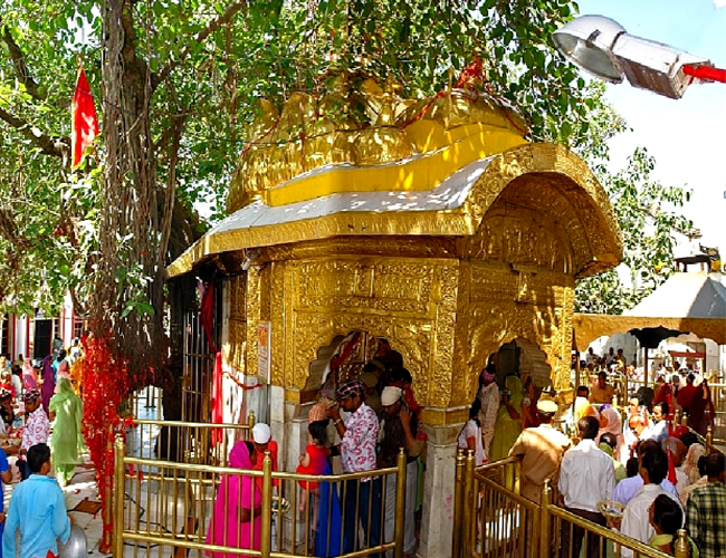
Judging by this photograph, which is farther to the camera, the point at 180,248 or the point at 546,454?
the point at 180,248

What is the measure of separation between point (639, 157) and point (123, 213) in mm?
13621

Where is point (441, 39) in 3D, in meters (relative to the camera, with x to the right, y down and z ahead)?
(1.18, -3.58, 10.16)

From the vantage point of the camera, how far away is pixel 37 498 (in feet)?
15.8

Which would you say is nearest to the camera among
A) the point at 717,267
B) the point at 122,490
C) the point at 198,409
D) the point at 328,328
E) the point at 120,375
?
the point at 122,490

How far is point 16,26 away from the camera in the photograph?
9766mm

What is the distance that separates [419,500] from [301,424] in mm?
1377

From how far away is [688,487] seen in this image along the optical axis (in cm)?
557

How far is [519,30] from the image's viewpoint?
6547 mm

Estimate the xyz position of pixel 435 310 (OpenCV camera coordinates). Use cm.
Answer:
(62, 28, 588)

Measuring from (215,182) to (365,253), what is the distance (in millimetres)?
7167

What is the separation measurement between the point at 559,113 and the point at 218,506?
5566 millimetres

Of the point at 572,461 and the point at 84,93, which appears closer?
the point at 572,461

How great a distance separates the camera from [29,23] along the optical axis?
8883 millimetres

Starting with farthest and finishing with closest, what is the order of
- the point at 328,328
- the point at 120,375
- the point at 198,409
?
the point at 198,409, the point at 120,375, the point at 328,328

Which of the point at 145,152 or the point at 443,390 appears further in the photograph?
the point at 145,152

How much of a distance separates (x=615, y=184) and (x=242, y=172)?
11.7 m

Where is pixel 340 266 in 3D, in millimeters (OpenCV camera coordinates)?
(-213, -120, 6328)

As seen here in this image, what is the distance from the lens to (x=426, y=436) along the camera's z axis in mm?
6395

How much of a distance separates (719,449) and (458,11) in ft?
18.3

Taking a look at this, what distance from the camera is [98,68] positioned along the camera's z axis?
31.5ft

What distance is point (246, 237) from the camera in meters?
6.58

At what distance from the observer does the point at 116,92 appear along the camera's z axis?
781 cm
